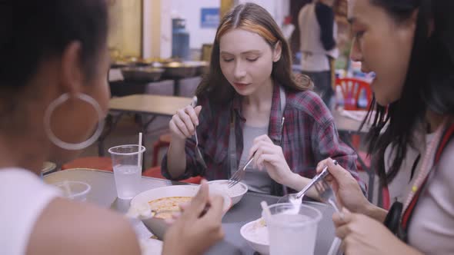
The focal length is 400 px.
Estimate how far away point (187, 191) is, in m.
1.205
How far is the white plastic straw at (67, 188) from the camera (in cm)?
106.2
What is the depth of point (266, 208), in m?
0.839
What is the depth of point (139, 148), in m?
1.368
